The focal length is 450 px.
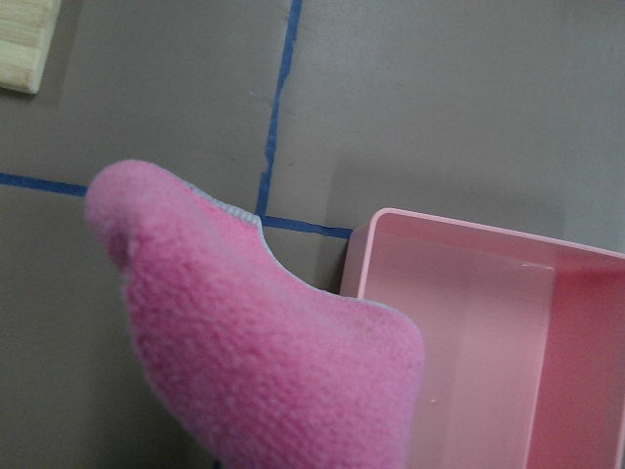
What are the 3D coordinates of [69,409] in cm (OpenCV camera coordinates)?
(-21.5, 15.6, 39.7)

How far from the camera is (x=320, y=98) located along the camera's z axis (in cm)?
44.0

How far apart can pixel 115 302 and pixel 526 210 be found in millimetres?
415

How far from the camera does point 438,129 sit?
1.504 feet

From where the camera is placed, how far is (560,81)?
0.48 meters

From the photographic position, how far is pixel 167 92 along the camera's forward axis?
418 mm

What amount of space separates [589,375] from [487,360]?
0.290 feet

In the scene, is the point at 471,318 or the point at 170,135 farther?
the point at 471,318

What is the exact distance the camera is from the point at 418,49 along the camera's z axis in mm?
457

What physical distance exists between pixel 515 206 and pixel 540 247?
7.9 cm

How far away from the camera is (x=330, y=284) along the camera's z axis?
43.6 cm

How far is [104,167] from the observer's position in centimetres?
40.9

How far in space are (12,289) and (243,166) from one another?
22.9 centimetres

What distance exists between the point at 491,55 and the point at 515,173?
0.13 metres

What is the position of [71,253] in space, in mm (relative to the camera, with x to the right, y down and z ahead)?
(-215, 18, 402)

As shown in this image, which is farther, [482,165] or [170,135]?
[482,165]

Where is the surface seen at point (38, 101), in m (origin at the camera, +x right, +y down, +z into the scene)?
(-0.245, -0.118, 0.401)

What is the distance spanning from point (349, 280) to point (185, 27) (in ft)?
0.92

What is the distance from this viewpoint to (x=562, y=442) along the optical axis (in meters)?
0.43

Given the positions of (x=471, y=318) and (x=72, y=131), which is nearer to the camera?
(x=72, y=131)

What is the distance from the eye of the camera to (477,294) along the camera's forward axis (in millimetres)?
458
